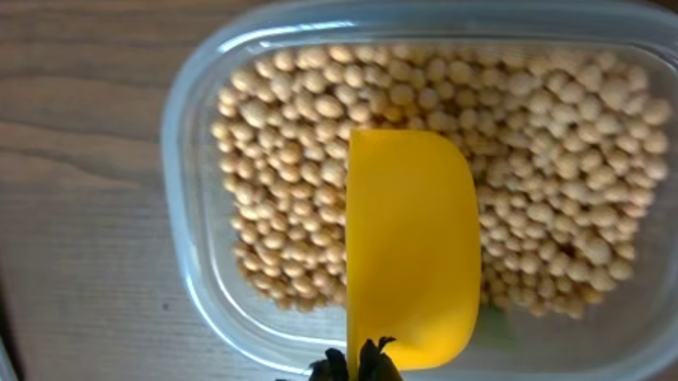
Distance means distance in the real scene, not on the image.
- pixel [323, 188] to pixel [152, 206] straight line: 11 centimetres
- sensor-to-pixel [226, 2] distance: 20 centimetres
- depth at pixel [668, 82]: 13 centimetres
- pixel [223, 206] range from camera: 17 centimetres
